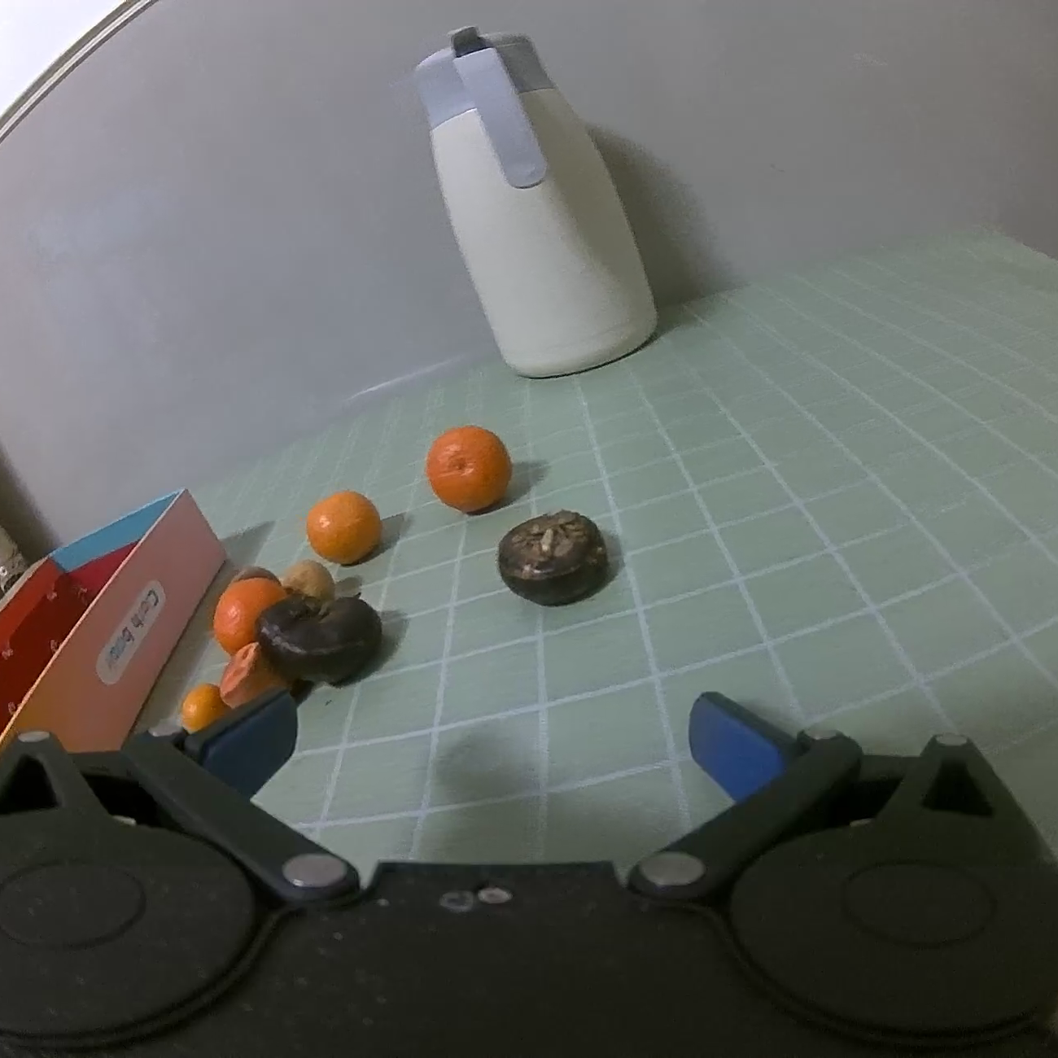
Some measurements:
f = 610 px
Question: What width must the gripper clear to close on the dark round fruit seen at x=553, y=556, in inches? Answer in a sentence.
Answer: The span of the dark round fruit seen at x=553, y=556 from edge to edge is 1.6 inches.

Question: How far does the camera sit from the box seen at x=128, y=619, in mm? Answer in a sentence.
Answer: The box seen at x=128, y=619 has a depth from the camera of 282 millimetres.

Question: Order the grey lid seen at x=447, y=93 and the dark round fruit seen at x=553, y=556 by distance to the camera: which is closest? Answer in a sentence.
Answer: Of the two, the grey lid seen at x=447, y=93 and the dark round fruit seen at x=553, y=556, the one nearest the camera is the dark round fruit.

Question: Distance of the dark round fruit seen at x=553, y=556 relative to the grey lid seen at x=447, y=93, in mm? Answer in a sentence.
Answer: A straight line from the grey lid seen at x=447, y=93 to the dark round fruit seen at x=553, y=556 would be 342 millimetres long.

